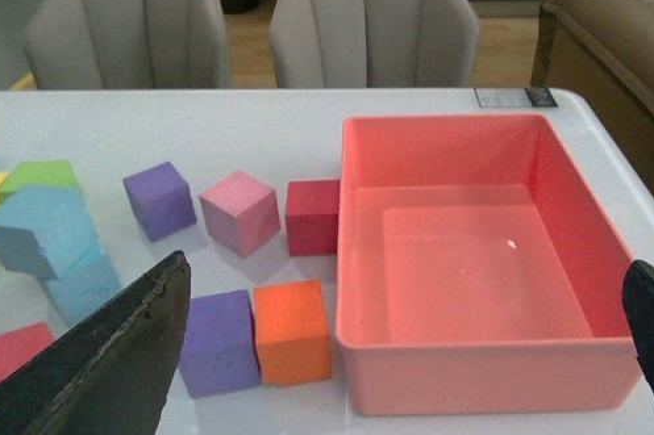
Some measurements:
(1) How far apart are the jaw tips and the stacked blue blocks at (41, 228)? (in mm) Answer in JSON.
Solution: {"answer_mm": 441}
